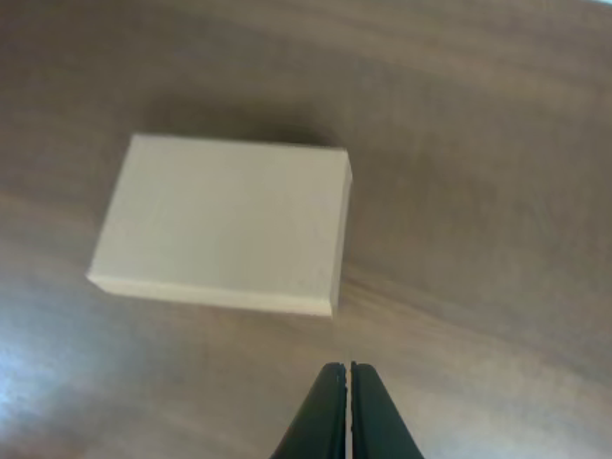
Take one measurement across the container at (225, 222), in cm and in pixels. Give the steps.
Physical size ~ 19.8 cm
Edge pixels: (107, 211), (345, 233)
Size in the image = sqrt((345 - 107)**2 + (233 - 211)**2) = 239 px
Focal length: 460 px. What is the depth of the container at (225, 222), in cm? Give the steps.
Depth = focal length * physical size / size in the image = 460 * 19.8 / 239 = 38.1 cm
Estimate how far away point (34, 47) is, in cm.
54.8
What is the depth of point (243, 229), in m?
0.37
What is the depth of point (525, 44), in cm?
52.5
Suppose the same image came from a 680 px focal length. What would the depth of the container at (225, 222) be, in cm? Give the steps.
Depth = focal length * physical size / size in the image = 680 * 19.8 / 239 = 56.3 cm
